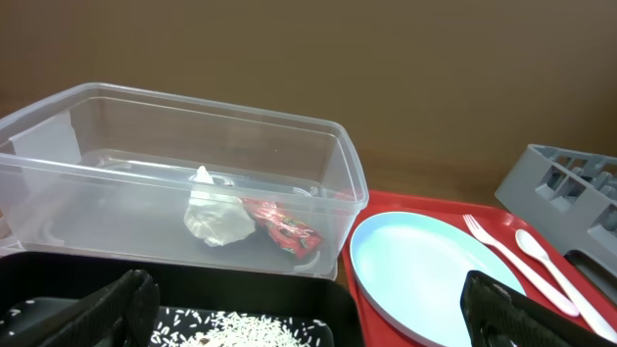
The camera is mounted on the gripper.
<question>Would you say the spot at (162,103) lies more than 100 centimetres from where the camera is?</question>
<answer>no</answer>
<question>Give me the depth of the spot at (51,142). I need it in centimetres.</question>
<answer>31.7 centimetres, roughly.</answer>
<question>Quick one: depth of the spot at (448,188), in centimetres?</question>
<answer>Looks like 55.2 centimetres.</answer>
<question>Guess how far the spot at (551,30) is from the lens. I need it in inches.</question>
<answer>Roughly 21.8 inches from the viewpoint.</answer>
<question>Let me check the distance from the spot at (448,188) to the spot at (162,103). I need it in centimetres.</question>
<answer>They're about 46.7 centimetres apart.</answer>
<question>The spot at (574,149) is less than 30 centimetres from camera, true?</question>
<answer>no</answer>
